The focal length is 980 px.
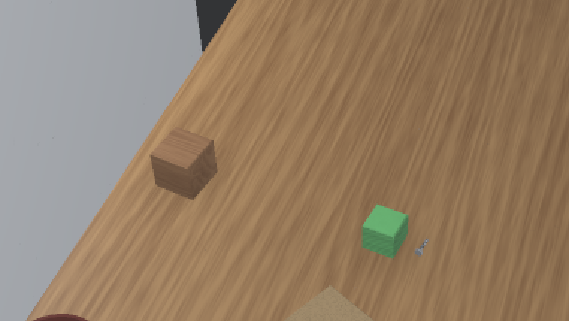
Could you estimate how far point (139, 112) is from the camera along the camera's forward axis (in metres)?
1.444

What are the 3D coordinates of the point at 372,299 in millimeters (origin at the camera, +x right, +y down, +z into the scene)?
(79, 125, 884)

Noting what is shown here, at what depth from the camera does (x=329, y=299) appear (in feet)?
2.502

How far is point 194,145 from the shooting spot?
974 mm

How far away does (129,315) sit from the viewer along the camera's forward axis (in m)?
0.883

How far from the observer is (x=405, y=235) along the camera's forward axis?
0.928 meters

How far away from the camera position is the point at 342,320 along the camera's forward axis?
0.748m

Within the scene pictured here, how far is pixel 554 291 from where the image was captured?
0.882 metres

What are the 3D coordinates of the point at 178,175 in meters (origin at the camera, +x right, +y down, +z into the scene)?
(-0.105, 0.015, 0.967)

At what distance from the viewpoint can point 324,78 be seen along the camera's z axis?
3.642 ft

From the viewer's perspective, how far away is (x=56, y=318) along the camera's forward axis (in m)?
0.778
